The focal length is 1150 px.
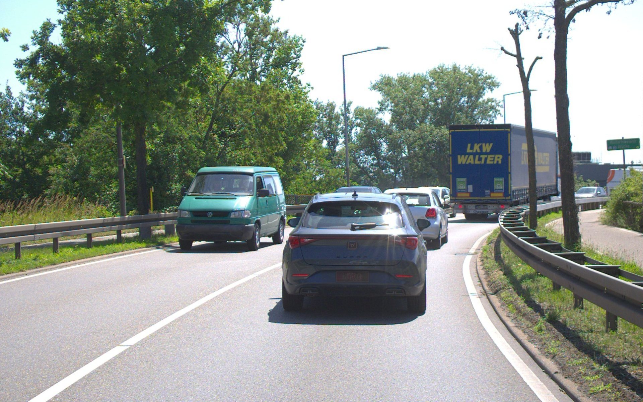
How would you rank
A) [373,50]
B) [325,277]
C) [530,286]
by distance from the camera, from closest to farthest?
[325,277]
[530,286]
[373,50]

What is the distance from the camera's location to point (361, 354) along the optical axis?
34.5ft

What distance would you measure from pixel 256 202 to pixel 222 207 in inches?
30.8

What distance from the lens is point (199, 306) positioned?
47.9 ft

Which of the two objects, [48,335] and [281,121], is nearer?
[48,335]

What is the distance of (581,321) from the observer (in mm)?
11600

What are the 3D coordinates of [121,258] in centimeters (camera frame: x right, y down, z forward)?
(-403, 125, 2339)

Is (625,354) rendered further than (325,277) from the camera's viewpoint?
No

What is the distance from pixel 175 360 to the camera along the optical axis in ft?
33.2

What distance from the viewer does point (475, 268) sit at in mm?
21029

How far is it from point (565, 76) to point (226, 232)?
10.8m

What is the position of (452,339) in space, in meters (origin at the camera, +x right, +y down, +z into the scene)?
(1.36, 1.44, 11.66)

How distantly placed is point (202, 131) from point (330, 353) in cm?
3368

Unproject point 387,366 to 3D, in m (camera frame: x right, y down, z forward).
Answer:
(0.59, 1.45, 9.82)

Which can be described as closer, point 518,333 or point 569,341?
point 569,341

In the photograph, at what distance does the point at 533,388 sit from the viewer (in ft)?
29.0

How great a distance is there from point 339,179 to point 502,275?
4328cm

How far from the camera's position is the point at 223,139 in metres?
46.9

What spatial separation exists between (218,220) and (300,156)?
25603mm

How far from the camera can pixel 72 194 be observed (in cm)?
4510

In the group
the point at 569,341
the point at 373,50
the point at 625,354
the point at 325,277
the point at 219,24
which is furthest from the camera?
the point at 373,50

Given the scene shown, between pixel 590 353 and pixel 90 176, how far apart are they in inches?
1480

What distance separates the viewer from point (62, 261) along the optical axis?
2107 cm
